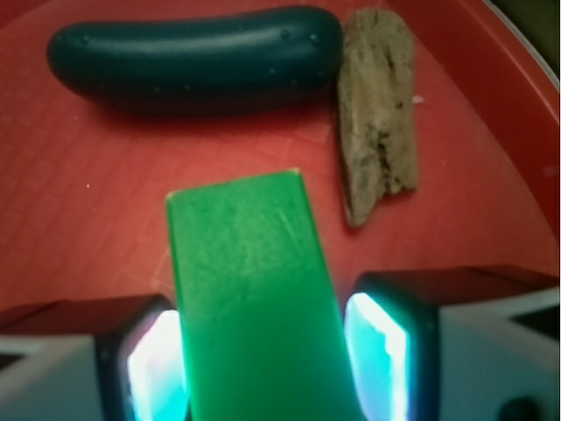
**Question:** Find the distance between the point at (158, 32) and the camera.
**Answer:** about 3.7 inches

